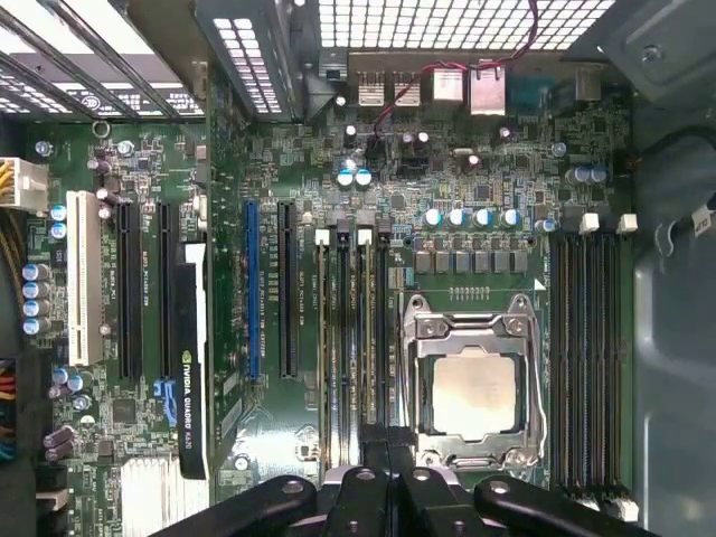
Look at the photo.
[request] Please report the distance between the lens and the surface at column 162, row 322.
[reply] Roughly 22.8 cm
[request] Is it more than 20 cm from the camera to the surface at column 606, row 360? Yes or no?
[reply] Yes
[request] Which of the surface at column 712, row 366 and the surface at column 536, row 392 is the camera farther from?
[reply] The surface at column 536, row 392
[request] Find the depth of the surface at column 685, row 267.
[reply] Roughly 21.0 cm
[request] how far away is the surface at column 238, row 279 from the camera in this shot
[reply] Roughly 19.9 cm
